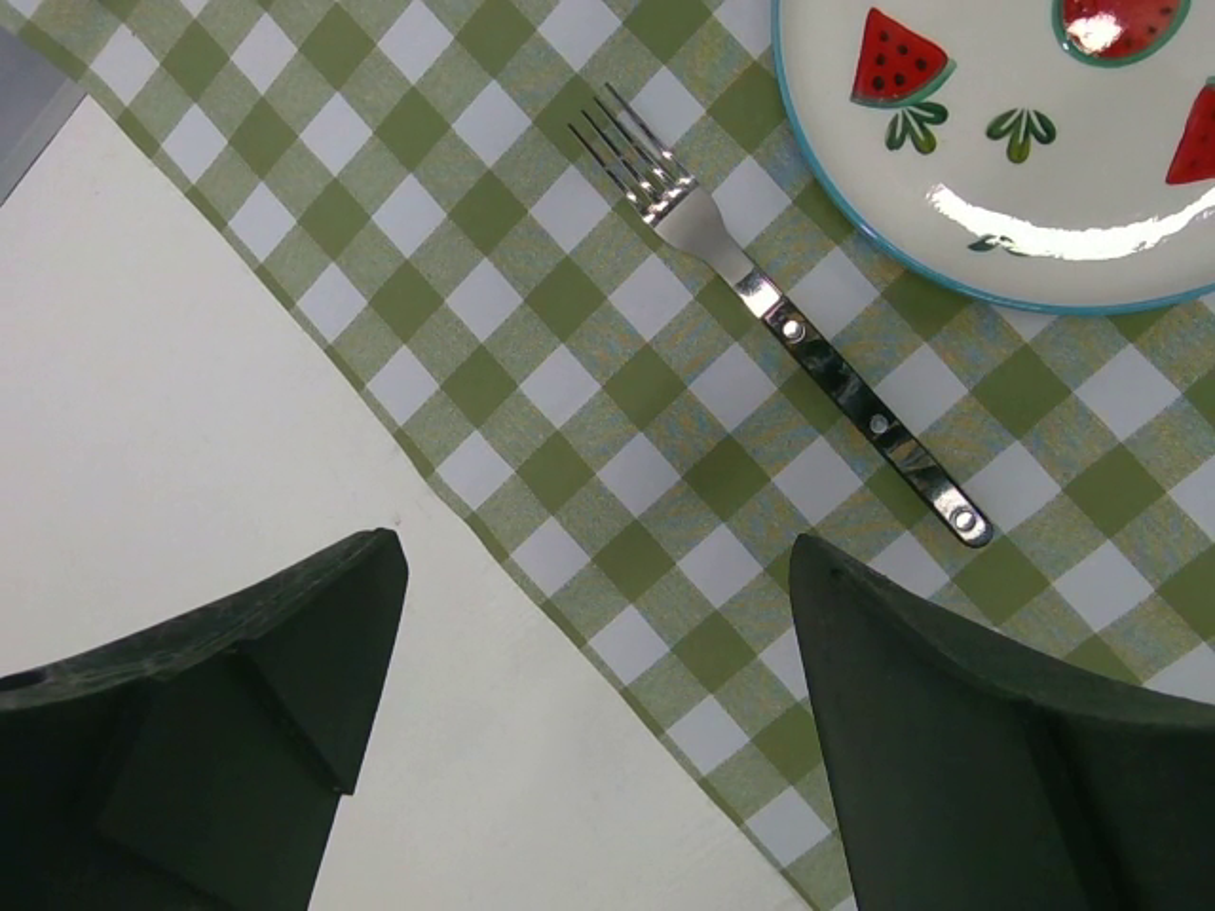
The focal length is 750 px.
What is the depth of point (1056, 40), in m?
0.247
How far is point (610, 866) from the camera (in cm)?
31.3
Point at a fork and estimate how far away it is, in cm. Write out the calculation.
Location: (672, 204)
Edge pixels: (590, 110), (975, 547)
Span in pixels = sqrt((975 - 590)^2 + (547 - 110)^2) = 582 px
Physical span: about 21.9 cm
Depth = focal length * physical span / span in pixels = 750 * 21.9 / 582 = 28.2 cm
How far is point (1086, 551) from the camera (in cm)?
26.5
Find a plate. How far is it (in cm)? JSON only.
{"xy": [1018, 147], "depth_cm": 25.2}
